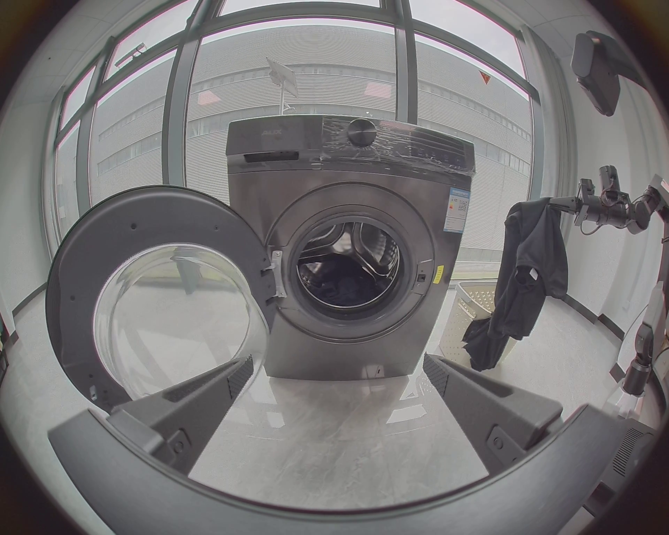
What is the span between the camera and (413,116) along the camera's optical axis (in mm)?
787

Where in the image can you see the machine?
(351, 243)

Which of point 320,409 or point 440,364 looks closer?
point 440,364

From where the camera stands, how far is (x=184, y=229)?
218mm

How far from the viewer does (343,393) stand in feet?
1.949

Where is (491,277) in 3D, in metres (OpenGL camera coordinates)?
(1.566, -0.110, -1.446)

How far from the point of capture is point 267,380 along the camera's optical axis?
2.021 feet

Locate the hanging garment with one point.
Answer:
[525,272]

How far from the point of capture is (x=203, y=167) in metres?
0.936

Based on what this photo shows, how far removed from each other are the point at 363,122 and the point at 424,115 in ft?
3.321

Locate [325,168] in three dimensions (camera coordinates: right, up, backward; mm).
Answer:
(-19, 203, -346)

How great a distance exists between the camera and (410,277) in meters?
0.462

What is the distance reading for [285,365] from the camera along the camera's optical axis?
1.926 feet

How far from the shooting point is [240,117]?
2.735 ft

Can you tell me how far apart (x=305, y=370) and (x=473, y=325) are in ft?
2.074

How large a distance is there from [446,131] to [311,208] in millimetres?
1224

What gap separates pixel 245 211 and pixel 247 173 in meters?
0.085

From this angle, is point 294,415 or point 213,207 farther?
point 294,415
